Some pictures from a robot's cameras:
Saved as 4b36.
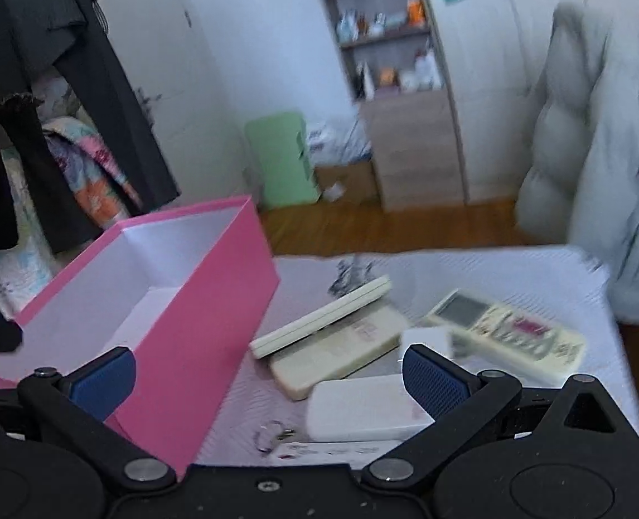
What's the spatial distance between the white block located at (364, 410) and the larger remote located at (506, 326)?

As the crow flies, the white block located at (364, 410) to the larger remote located at (506, 326) is 13.7cm.

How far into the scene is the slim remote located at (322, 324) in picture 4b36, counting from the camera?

Along the camera's viewing axis, the slim remote located at (322, 324) in picture 4b36 is 35.9cm out.

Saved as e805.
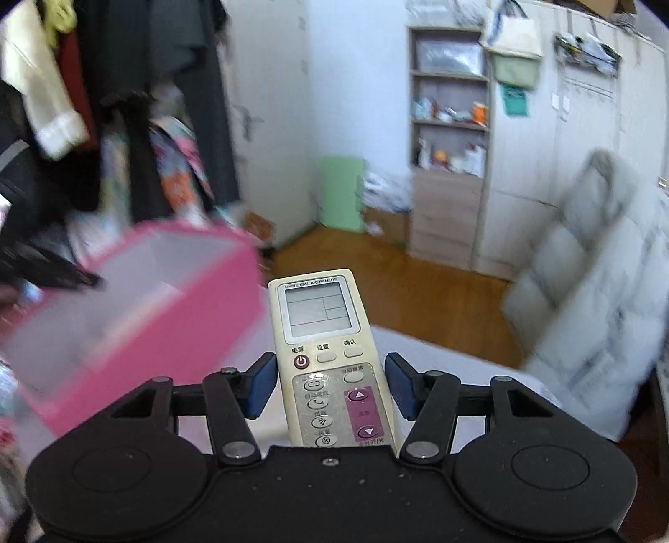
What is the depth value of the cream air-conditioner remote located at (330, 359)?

The camera sees the cream air-conditioner remote located at (330, 359) at a depth of 12.5cm.

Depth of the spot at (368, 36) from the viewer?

Seen from the camera, the spot at (368, 36) lies at a depth of 160.6cm.

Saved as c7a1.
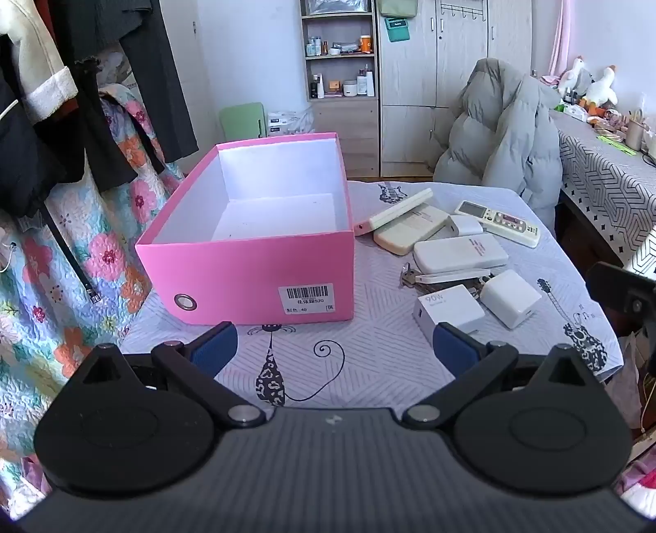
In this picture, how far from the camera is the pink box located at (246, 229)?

The pink box located at (246, 229) has a depth from the camera of 45.4cm.

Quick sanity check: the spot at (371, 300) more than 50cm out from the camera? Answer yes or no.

No

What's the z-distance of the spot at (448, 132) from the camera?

The range from the camera to the spot at (448, 132) is 128.0cm.

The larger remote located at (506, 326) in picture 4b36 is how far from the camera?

The camera sees the larger remote located at (506, 326) in picture 4b36 at a depth of 31.8cm.

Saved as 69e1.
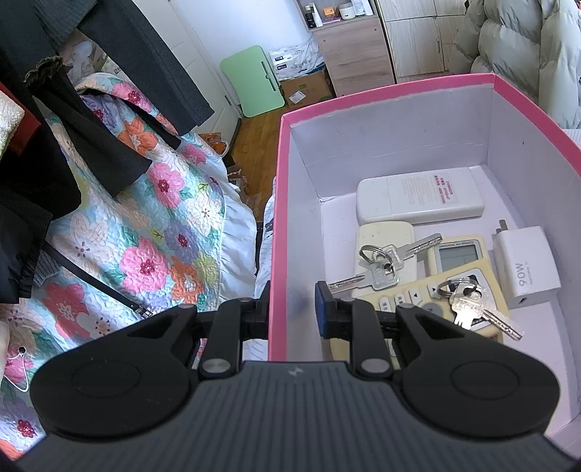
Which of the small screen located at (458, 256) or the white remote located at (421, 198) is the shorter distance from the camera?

In this photo, of the small screen located at (458, 256) and the white remote located at (421, 198), the one closer to the camera is the small screen.

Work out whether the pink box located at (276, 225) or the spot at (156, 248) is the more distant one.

Between the pink box located at (276, 225) and the spot at (156, 248), the more distant from the lens is the spot at (156, 248).

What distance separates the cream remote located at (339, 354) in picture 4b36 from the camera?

The depth of the cream remote located at (339, 354) in picture 4b36 is 34.3cm.

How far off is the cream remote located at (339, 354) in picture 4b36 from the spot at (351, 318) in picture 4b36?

The distance from the spot at (351, 318) in picture 4b36 to the cream remote located at (339, 354) in picture 4b36 is 4.4cm.

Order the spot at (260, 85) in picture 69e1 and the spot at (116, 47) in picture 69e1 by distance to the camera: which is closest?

Comparing the spot at (260, 85) in picture 69e1 and the spot at (116, 47) in picture 69e1, the smaller distance from the camera belongs to the spot at (116, 47) in picture 69e1.

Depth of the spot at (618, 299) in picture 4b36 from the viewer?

Looking through the camera, the spot at (618, 299) in picture 4b36 is about 72.0cm away.

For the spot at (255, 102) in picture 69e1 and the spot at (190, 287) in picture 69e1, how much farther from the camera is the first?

Seen from the camera, the spot at (255, 102) in picture 69e1 lies further off than the spot at (190, 287) in picture 69e1 by about 136.6cm.

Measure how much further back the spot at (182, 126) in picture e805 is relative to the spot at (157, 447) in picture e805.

The depth of the spot at (182, 126) in picture e805 minus the depth of the spot at (157, 447) in picture e805 comes out to 89.1cm.

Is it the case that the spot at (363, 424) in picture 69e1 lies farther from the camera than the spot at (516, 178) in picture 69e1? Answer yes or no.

No

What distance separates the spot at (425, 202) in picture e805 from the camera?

The depth at the spot at (425, 202) in picture e805 is 182.8cm.

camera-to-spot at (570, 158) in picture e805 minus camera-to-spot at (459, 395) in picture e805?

The depth of the spot at (570, 158) in picture e805 exceeds that of the spot at (459, 395) in picture e805 by 112.0cm.

